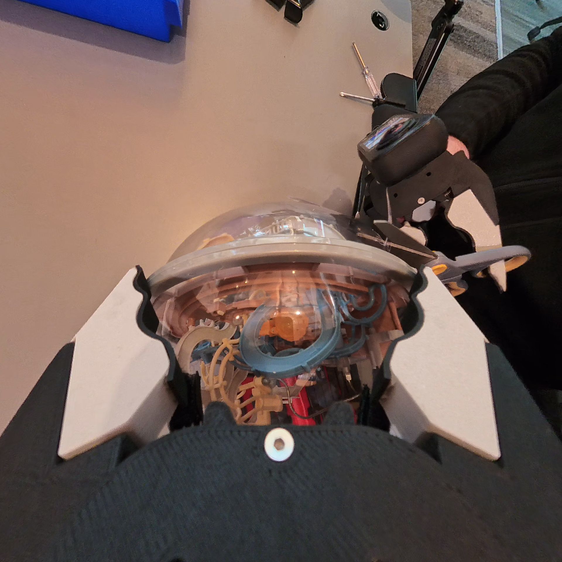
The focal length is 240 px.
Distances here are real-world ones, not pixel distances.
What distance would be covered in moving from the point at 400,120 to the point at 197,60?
29.1 centimetres

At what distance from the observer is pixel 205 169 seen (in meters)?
0.292

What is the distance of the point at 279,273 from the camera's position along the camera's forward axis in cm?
12.0

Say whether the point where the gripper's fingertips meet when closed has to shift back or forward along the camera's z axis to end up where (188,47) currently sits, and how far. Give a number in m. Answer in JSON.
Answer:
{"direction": "forward", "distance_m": 0.148}

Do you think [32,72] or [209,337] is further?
[32,72]

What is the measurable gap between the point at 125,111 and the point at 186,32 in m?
0.138

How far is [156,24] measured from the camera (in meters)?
0.270

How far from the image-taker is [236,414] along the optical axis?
5.67 inches

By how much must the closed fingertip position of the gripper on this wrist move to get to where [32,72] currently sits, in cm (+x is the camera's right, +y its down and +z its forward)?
(-26.5, -20.7, 10.0)

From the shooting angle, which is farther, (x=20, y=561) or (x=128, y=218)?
(x=128, y=218)

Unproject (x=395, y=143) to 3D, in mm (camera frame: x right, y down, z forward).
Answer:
(73, -87, 150)

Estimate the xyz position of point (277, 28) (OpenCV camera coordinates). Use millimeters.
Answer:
(-6, -360, 336)

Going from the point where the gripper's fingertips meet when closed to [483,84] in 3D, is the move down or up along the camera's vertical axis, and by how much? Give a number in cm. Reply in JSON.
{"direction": "up", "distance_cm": 23.4}

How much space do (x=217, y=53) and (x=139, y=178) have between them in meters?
0.200

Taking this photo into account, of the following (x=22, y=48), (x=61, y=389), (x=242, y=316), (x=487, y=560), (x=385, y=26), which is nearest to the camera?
(x=487, y=560)

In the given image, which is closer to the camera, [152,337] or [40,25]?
[152,337]

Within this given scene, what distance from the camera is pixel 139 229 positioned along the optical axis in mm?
267

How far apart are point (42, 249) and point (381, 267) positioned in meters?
0.320

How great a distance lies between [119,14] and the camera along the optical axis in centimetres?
26.2

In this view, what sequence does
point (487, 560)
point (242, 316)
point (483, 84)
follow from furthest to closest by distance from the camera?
point (483, 84)
point (242, 316)
point (487, 560)

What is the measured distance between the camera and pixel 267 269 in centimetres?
11.9

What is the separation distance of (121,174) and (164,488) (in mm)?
316

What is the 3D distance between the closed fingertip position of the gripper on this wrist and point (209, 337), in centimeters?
6.5

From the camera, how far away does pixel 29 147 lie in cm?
24.5

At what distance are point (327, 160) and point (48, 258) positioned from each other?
0.354 m

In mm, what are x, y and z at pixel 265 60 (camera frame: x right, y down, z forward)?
(-21, -305, 327)

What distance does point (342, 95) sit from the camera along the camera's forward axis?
0.355m
